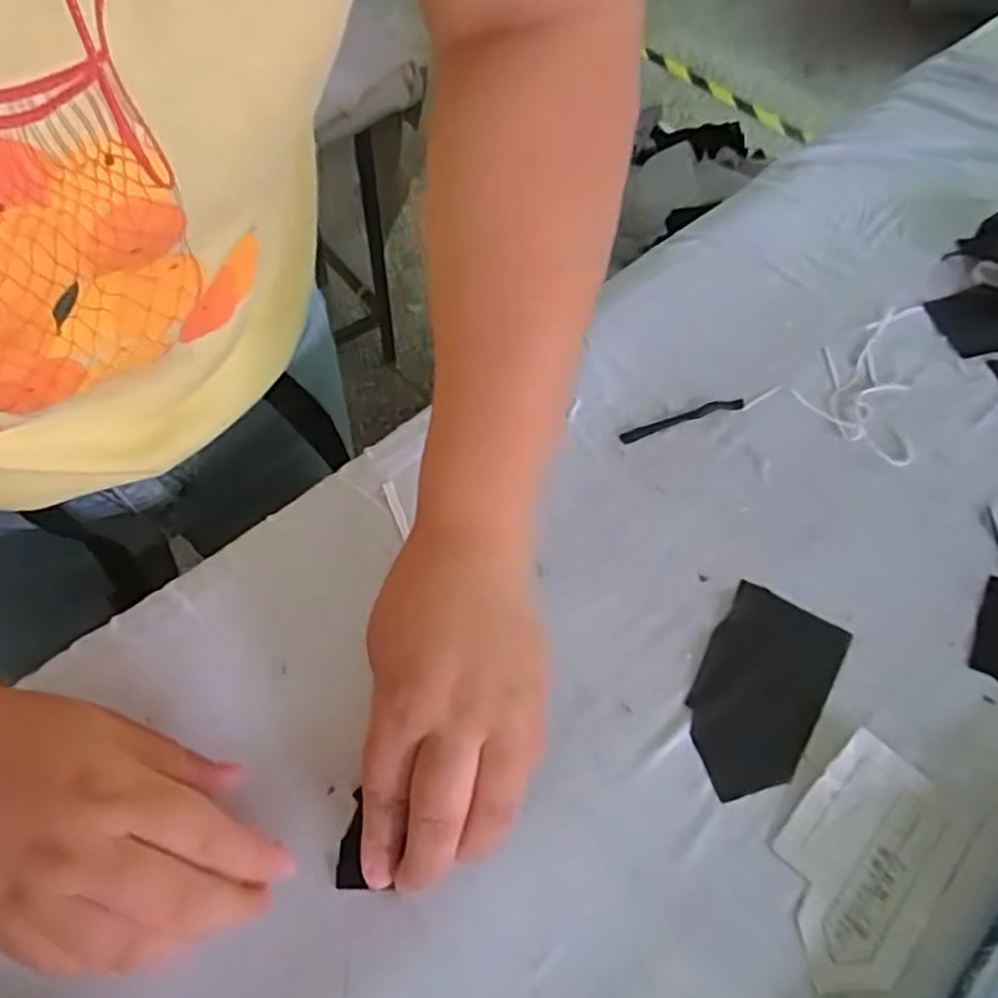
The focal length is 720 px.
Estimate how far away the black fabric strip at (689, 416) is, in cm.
40.1
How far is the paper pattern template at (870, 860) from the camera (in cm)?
29.3
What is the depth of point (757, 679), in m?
0.329
